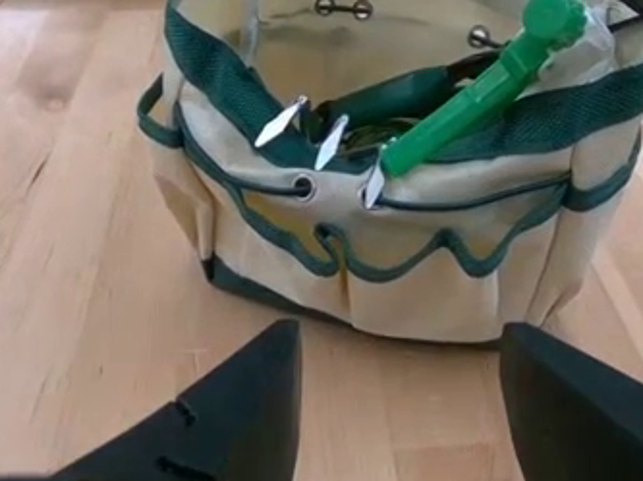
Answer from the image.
In gripper-forward terms, how far away is the cream gardening bag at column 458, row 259 from the tips? 12.1 centimetres from the fingertips.
Does the end effector need a leftward or rightward shift to align with the cream gardening bag? Easy: right.
